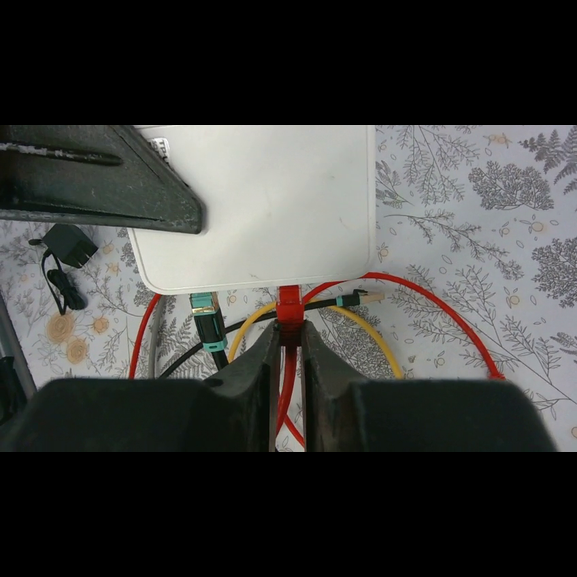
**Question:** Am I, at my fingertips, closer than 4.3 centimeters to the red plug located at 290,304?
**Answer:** Yes

